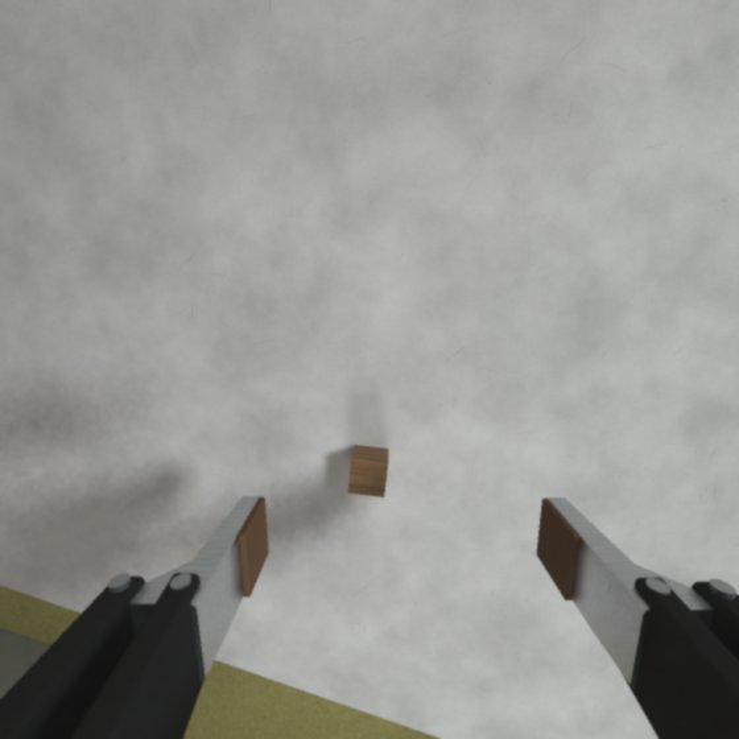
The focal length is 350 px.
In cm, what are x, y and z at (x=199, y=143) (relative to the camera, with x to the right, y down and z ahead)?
(-9.6, -12.8, 19.7)

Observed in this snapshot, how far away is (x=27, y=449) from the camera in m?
0.232

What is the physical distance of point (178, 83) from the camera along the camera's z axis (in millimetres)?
192

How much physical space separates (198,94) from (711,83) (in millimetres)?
272

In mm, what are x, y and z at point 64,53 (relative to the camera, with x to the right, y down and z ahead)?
(-170, -176, 193)

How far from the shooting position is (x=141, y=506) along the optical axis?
0.234 m

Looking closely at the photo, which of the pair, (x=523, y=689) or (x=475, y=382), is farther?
(x=523, y=689)

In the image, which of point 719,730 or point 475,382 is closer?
point 719,730

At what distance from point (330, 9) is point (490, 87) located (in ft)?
0.307

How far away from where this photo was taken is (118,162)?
20.1cm

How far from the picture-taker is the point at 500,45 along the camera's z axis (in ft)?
0.595

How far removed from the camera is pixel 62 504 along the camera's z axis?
237 mm

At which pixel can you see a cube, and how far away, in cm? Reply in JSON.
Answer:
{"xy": [368, 471], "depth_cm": 19.9}

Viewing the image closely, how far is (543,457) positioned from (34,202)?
34.3 centimetres

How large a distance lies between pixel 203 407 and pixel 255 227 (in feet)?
0.378

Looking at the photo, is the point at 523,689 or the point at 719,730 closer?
the point at 719,730

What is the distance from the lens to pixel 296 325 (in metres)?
0.210

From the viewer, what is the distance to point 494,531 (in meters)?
0.224
